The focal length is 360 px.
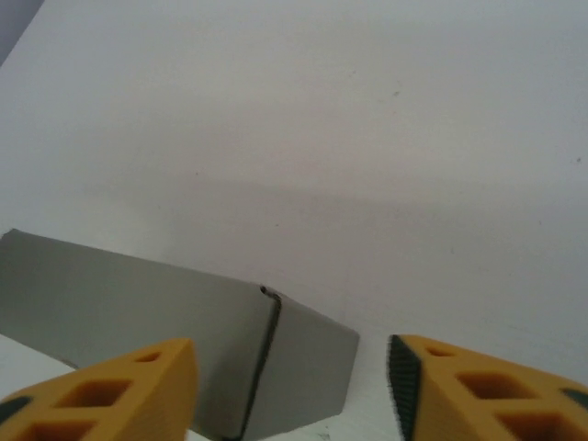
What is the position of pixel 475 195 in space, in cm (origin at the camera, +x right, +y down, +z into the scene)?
(9.7, -1.3, 19.2)

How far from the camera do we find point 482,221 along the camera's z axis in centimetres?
18.6

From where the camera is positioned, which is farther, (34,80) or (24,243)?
(34,80)

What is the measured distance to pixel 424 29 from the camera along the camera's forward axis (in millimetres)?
247

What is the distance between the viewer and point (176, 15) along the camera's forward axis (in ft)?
1.222

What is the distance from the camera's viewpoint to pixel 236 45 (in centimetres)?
31.6

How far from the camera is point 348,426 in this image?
17.2cm

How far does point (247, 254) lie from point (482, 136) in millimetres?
157

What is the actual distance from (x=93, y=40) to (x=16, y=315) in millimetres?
388

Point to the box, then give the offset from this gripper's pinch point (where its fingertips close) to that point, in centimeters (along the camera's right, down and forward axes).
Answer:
[129,308], offset (-6.0, -0.4, 3.3)

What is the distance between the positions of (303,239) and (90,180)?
218 mm

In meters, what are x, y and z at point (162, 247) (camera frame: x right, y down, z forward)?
(-0.097, 0.020, 0.259)

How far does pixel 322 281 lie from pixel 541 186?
12.5 centimetres

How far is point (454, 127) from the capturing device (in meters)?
0.212

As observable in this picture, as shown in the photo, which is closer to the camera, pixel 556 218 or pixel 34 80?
pixel 556 218

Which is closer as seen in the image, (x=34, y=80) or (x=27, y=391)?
(x=27, y=391)

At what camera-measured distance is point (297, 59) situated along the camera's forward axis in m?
0.282

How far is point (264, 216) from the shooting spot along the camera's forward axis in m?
0.237
